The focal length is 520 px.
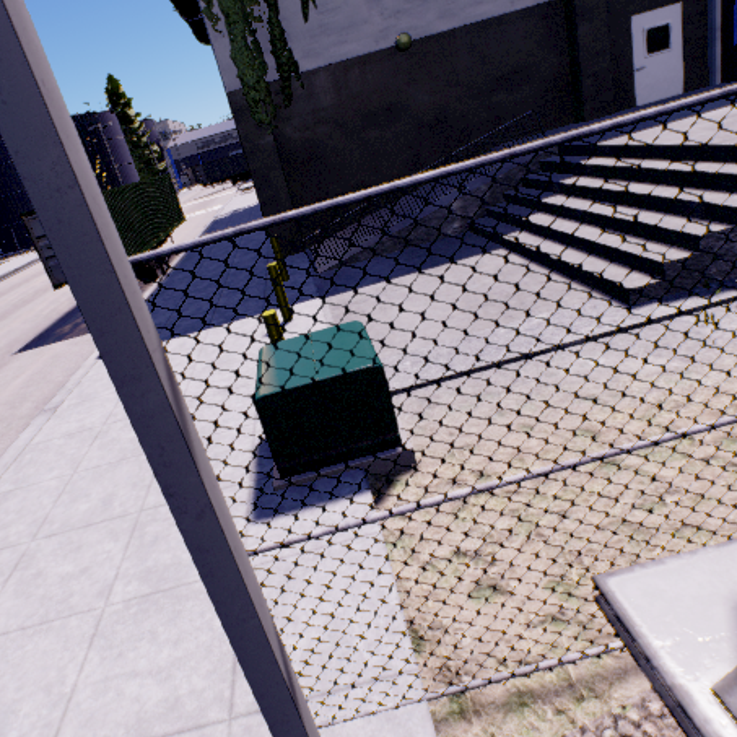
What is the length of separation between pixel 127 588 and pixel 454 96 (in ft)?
50.4

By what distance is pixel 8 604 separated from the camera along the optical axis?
478 cm

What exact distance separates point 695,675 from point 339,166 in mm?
15572

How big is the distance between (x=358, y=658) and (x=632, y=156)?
1046 centimetres

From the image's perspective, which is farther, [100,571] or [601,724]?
[100,571]

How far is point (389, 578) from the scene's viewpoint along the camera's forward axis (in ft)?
13.8

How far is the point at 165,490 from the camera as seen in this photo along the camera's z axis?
6.98ft

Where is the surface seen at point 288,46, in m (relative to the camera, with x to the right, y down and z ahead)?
(-2.28, -9.16, 13.88)

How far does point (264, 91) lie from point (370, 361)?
11737 millimetres

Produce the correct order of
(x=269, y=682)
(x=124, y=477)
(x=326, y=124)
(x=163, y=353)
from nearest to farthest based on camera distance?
(x=163, y=353)
(x=269, y=682)
(x=124, y=477)
(x=326, y=124)

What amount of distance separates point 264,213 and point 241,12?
17.5 feet

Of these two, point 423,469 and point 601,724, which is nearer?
point 601,724

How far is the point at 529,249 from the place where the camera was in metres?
10.2

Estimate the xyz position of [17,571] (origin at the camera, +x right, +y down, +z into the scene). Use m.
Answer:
(-3.59, 2.06, 5.17)

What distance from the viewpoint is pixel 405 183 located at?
209 centimetres

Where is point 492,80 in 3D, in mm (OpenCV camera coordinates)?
(3621, -8609, 15225)

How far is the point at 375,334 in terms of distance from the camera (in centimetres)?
871

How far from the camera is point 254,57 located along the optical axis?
13291 millimetres

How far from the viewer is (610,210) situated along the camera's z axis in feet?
30.8

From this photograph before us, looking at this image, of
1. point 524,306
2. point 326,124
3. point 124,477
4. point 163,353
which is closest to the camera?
point 163,353

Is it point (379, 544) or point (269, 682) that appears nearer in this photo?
point (269, 682)

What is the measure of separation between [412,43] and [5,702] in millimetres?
16381

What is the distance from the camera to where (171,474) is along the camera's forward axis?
82.7 inches
